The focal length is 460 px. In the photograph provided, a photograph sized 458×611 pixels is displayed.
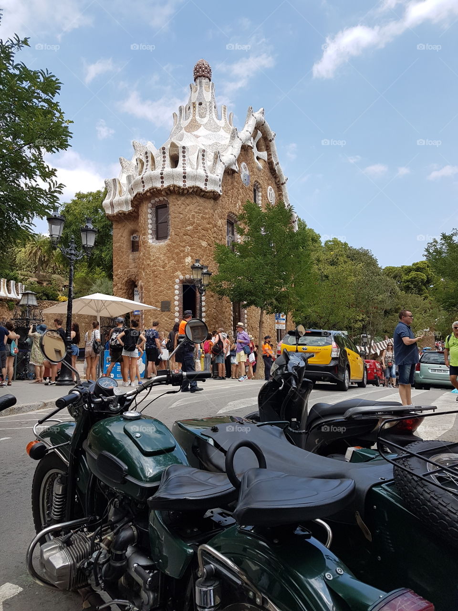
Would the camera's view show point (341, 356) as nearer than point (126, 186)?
Yes

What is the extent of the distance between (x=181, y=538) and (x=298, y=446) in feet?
5.33

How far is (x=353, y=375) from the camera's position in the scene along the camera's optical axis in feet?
44.5

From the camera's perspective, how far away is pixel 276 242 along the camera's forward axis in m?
22.0

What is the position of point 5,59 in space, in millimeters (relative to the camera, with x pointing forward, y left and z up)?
(11148, 5386, 5939)

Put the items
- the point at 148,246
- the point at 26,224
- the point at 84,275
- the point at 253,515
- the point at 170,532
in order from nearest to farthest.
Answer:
1. the point at 253,515
2. the point at 170,532
3. the point at 26,224
4. the point at 148,246
5. the point at 84,275

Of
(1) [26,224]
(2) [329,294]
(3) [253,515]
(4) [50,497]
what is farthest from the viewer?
(2) [329,294]

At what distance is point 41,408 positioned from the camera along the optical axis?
8.88 metres

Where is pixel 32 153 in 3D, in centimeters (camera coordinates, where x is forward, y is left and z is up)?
(1125, 480, 369)

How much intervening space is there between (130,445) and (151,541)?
398mm

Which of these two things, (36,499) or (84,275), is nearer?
(36,499)

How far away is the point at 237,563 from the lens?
1.46 m

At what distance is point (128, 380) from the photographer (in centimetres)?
1190

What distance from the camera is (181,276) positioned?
24203mm

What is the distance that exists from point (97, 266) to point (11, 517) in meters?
39.7

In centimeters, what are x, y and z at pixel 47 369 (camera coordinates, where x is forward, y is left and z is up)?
(1388, 544, -192)

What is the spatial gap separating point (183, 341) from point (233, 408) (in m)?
5.71

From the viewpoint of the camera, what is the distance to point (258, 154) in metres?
31.0

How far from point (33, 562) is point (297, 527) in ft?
5.81

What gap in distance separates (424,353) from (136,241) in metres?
17.7

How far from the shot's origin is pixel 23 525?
3484mm

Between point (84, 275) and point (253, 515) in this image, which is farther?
point (84, 275)

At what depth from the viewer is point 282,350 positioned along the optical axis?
11.7 ft
